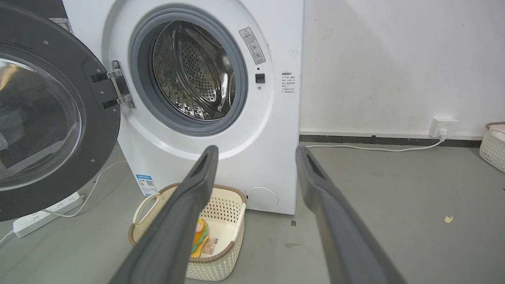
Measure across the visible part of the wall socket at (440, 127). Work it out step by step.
True span ≈ 11.9 cm
Opposite edges: (430, 127), (457, 127)
Apparent span = 457 - 430 = 27 px
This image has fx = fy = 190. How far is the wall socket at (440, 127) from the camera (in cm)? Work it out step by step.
Depth = focal length * true span / apparent span = 190 * 11.9 / 27 = 83.7 cm
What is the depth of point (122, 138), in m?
0.653
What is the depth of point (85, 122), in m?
0.487
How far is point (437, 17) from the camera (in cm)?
71.4
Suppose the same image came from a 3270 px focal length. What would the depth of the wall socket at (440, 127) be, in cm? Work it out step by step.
Depth = focal length * true span / apparent span = 3270 * 11.9 / 27 = 1441.2 cm
